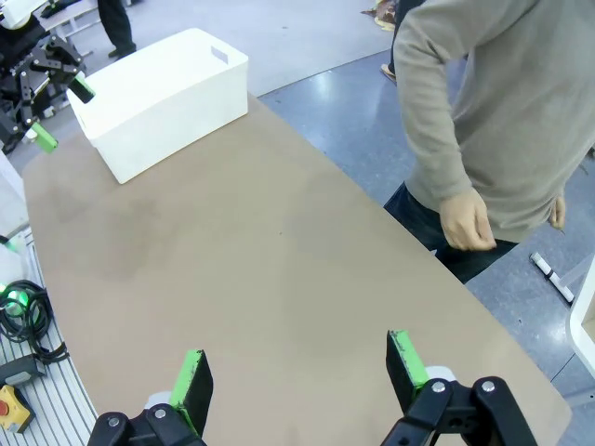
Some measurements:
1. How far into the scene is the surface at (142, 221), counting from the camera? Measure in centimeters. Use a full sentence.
Looking through the camera, the surface at (142, 221) is about 58.0 cm away.
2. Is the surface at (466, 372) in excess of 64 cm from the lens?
No
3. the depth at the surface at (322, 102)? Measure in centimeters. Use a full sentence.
The surface at (322, 102) appears at a camera distance of 234.3 cm.
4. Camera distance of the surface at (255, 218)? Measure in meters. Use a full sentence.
Along the camera's viewing axis, the surface at (255, 218) is 0.587 m out.
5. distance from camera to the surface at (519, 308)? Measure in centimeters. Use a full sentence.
The estimated depth of the surface at (519, 308) from the camera is 140.6 cm.
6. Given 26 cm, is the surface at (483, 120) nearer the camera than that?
No
